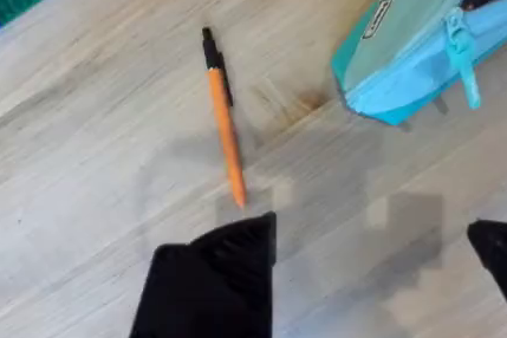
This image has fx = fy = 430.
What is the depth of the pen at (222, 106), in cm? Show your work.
True size ≈ 14.6 cm
Edges: (209, 29), (241, 207)
Size in pixels = √((241 - 209)² + (207 - 29)²) = 181 px
Distance = focal length · true size / size in pixels = 430 · 14.6 / 181 = 34.7 cm
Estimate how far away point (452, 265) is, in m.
0.364
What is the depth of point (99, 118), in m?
0.355
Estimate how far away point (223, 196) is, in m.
0.359
